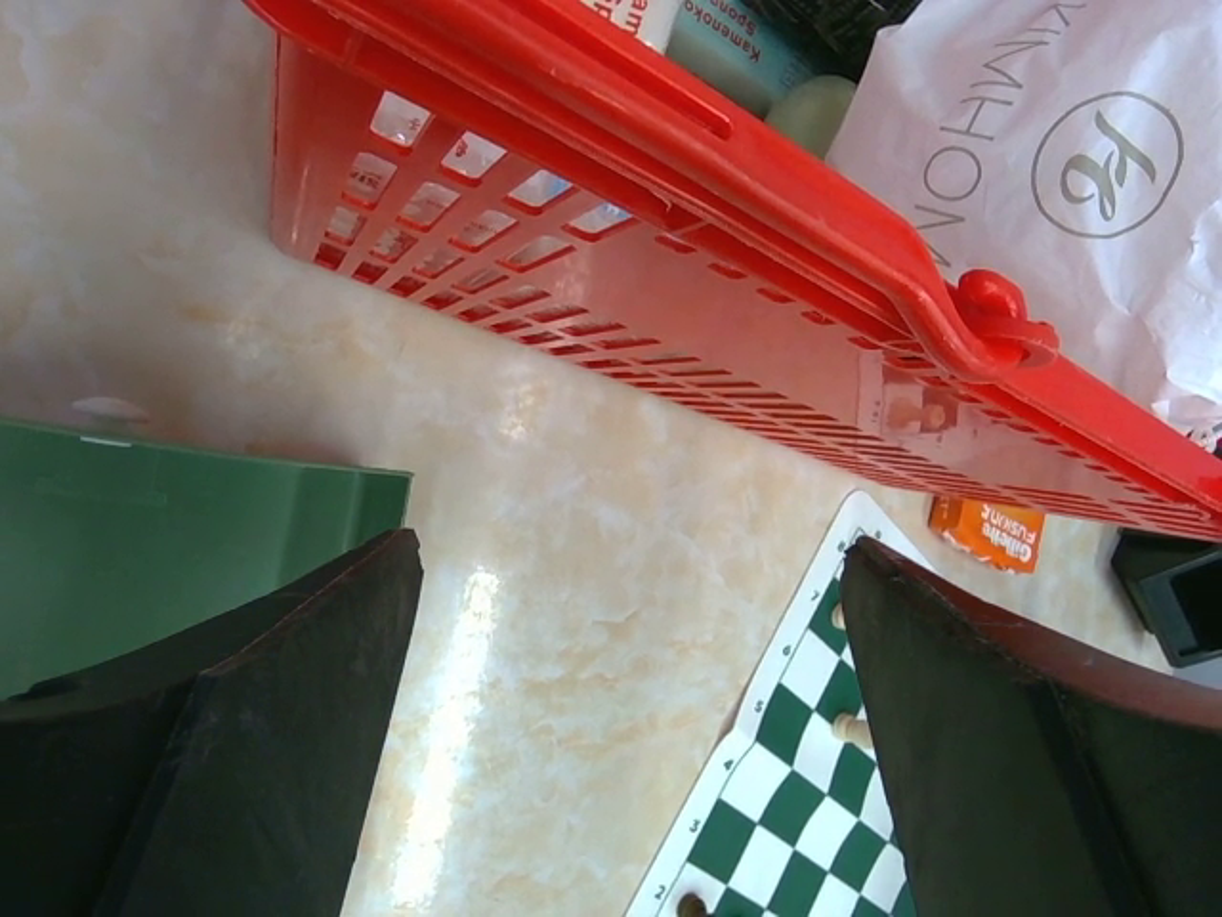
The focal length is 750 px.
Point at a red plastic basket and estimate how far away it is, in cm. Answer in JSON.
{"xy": [871, 362], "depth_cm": 21.2}
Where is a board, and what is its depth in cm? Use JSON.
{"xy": [783, 831], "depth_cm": 43.8}
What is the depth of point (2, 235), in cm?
25.0
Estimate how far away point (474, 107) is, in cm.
10.4
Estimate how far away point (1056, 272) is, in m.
0.211
